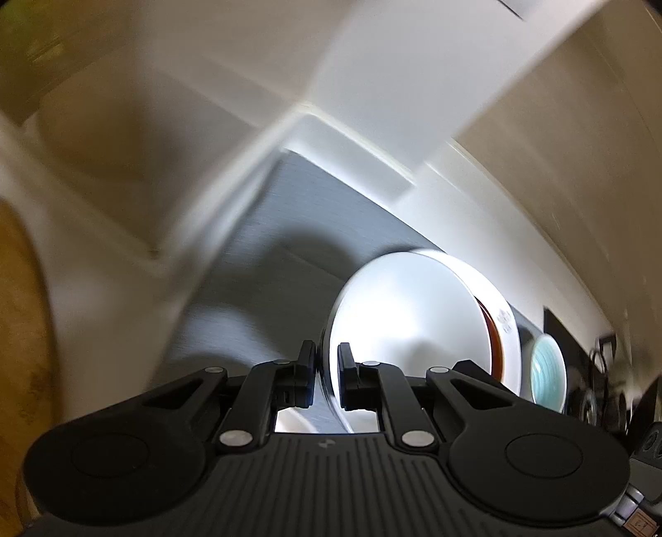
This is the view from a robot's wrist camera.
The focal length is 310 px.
Prompt: From the camera's point of view, is point <505, 201> more than 20 centimetres away?
A: No B: Yes
Response: B

Prompt: From the viewpoint of this shot, is point <76, 288> under 10 centimetres away?
A: No B: Yes
Response: A

Prompt: Please report the distance between the lens and point <111, 265>.
A: 38.5 centimetres B: 70.1 centimetres C: 11.6 centimetres D: 21.1 centimetres
Response: D

Prompt: Find the depth of point <521, 134>.
A: 3.9 centimetres B: 17.0 centimetres C: 8.1 centimetres D: 35.4 centimetres
Response: D

Prompt: camera distance: point <494, 259> less than point <217, 191>?
A: Yes B: No
Response: B

Prompt: Tell me how far it is between point <85, 352> and point <76, 288>.
A: 2.4 centimetres B: 8.1 centimetres C: 5.4 centimetres D: 3.6 centimetres
Response: C

Prompt: i need the depth for point <85, 352>
A: 8.3 centimetres B: 18.3 centimetres
Response: B

